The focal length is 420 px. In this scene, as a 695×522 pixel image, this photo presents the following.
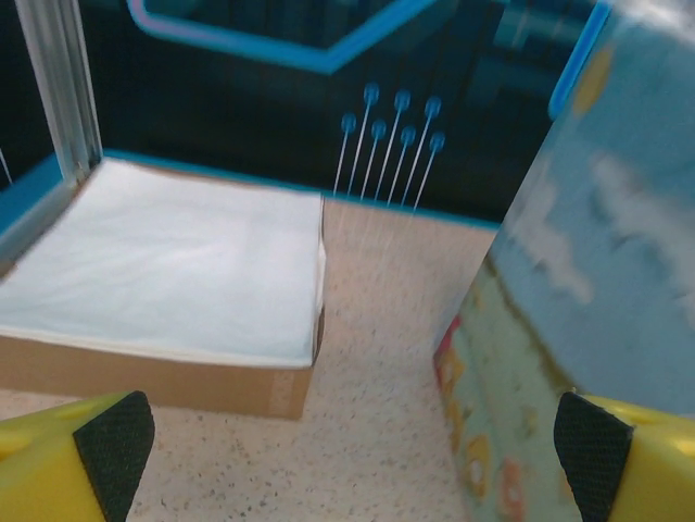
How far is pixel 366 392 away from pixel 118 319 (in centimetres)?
18.0

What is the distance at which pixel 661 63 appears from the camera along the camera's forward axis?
15.7cm

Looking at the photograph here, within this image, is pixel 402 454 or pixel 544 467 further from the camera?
pixel 402 454

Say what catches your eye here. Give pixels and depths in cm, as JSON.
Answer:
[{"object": "shallow cardboard box", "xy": [163, 381], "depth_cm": 26.3}]

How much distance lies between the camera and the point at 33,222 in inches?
16.88

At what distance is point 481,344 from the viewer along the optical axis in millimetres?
276

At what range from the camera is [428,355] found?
364 mm

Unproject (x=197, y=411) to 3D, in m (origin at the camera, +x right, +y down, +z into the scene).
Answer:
(-0.101, 0.102, 0.283)

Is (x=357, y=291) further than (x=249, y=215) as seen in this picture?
Yes

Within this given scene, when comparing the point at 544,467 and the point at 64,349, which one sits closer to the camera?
the point at 544,467

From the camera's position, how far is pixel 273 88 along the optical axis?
0.486 metres

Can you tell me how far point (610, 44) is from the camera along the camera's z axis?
0.186m

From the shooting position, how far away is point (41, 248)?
29.4cm

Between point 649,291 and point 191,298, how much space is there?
0.832 ft

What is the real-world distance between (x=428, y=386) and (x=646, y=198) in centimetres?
22.4

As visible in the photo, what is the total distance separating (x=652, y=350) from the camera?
148 millimetres

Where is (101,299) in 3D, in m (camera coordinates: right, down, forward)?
(-0.158, 0.025, 0.269)

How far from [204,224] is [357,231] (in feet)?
0.623
